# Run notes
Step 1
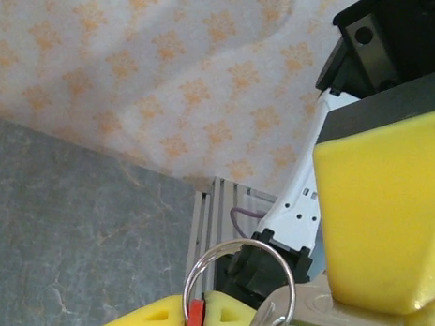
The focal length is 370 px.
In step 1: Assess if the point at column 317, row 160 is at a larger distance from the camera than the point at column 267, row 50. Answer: Nope
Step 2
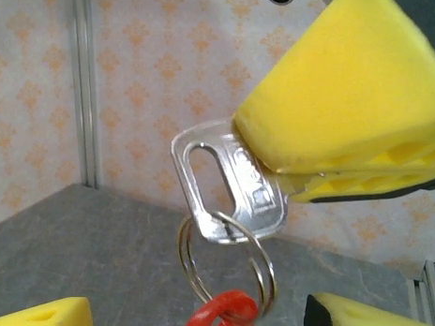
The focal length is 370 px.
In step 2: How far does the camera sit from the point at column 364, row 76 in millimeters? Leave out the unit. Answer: 69
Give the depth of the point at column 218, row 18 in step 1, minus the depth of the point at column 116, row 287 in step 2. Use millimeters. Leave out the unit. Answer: 89
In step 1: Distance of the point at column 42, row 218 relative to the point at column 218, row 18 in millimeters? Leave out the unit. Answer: 423
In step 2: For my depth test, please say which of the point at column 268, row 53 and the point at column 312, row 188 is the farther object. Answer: point at column 268, row 53
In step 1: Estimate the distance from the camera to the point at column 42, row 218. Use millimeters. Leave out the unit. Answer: 513
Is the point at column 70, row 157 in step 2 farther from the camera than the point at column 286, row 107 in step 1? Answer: Yep
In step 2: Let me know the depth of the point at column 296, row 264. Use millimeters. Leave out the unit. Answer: 625
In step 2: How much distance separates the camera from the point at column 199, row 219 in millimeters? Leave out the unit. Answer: 68
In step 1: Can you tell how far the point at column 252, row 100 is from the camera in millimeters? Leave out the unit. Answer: 694
